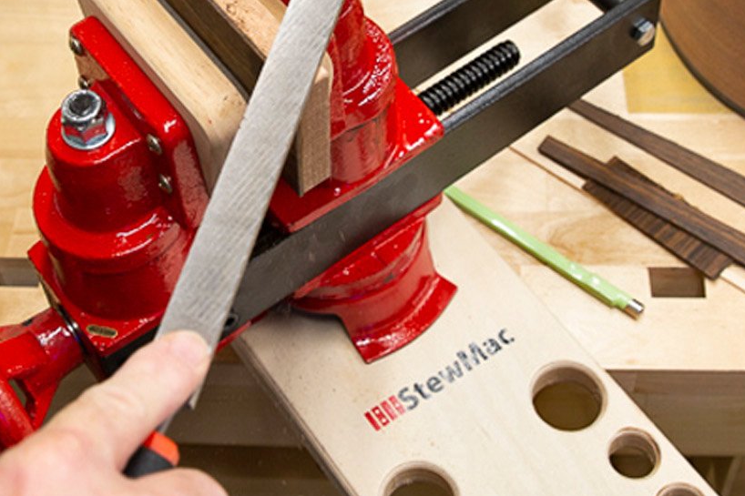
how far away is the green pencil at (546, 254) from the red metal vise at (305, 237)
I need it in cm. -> About 19 centimeters.
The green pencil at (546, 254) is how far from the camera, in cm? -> About 90 centimeters.
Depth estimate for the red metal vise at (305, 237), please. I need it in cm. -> About 76 centimeters.
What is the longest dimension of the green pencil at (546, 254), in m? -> About 0.13 meters.
